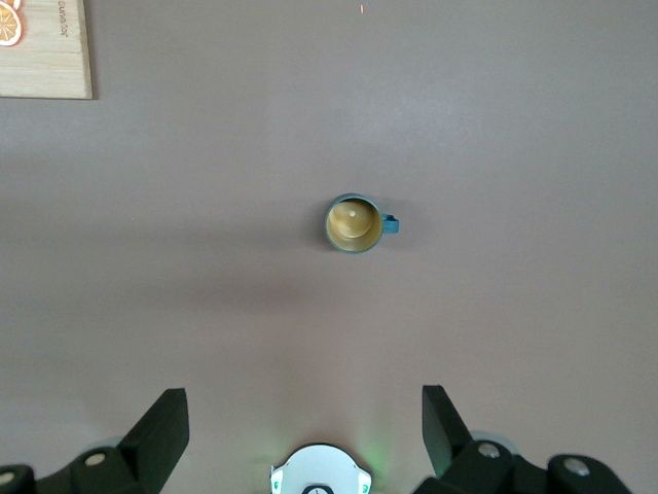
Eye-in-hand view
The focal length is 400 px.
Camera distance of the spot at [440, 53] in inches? 23.1 inches
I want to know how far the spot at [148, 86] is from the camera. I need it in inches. 24.1 inches
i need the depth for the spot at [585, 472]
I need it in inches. 3.6 inches
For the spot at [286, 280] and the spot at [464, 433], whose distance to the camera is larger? the spot at [286, 280]
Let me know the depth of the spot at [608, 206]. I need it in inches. 24.8 inches
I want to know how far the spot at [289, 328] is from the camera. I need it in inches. 27.3 inches
